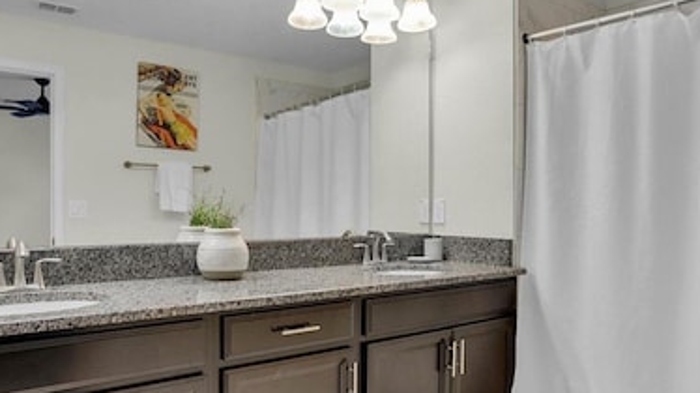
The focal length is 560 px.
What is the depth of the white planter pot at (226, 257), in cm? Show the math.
Edge pixels: (195, 255), (249, 255)
Real span ≈ 19.1 cm
Span in the image = 249 - 195 = 54 px
Distance = focal length · real span / span in the image = 560 · 19.1 / 54 = 198.1 cm
